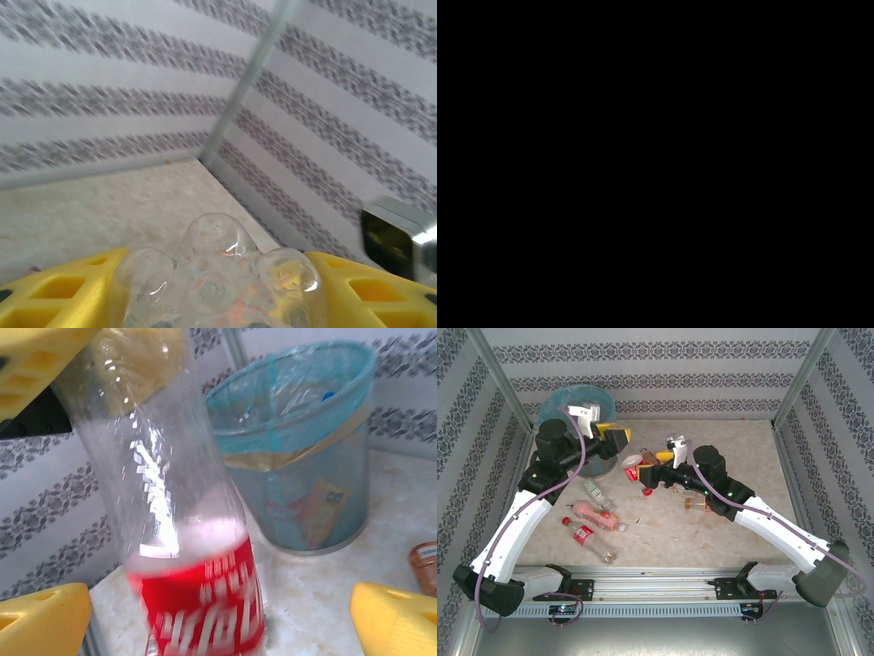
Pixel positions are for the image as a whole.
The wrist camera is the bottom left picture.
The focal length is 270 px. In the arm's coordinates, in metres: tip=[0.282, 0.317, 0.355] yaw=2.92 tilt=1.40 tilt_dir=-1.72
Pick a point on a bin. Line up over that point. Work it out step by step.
Bin: pixel (293, 437)
Going straight down, the gripper lands at: (240, 623)
Offset right in the image ≈ 0.063 m
Offset up in the image ≈ 0.235 m
Image right, in the arm's axes = (cos(yaw), sin(yaw)) = (cos(2.92), sin(2.92)) = (-0.976, 0.220)
Image up, in the arm's axes = (-sin(yaw), cos(yaw)) = (-0.220, -0.976)
Move = offset right × image right + offset up × image up = 0.063 × (-0.976, 0.220) + 0.235 × (-0.220, -0.976) = (-0.113, -0.215) m
Goal = tip + move = (0.282, 0.317) + (-0.113, -0.215) = (0.169, 0.102) m
Distance to move = √((-0.113)² + (-0.215)²) = 0.243 m
Lined up before moving (within 0.02 m)? 0.243 ≥ 0.02, so no
